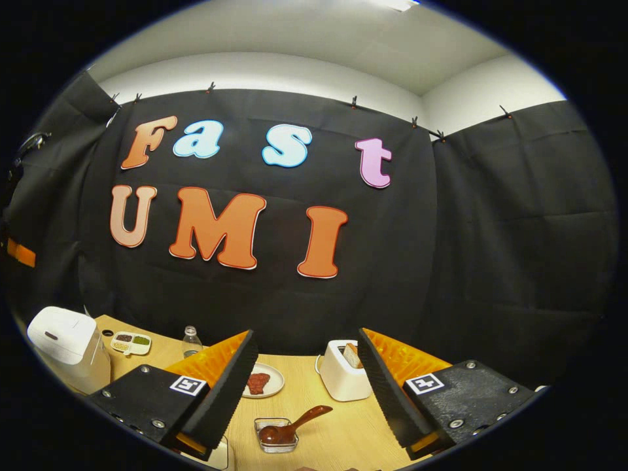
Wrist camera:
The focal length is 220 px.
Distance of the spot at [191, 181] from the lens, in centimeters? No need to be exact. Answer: Approximately 71 centimeters.
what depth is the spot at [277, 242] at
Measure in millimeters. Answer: Depth: 769 millimeters.
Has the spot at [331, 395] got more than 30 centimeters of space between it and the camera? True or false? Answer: true
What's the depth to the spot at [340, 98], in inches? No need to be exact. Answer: Roughly 42 inches from the viewpoint.
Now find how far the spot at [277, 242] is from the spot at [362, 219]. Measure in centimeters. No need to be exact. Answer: Just about 36 centimeters.
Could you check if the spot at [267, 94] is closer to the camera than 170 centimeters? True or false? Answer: true
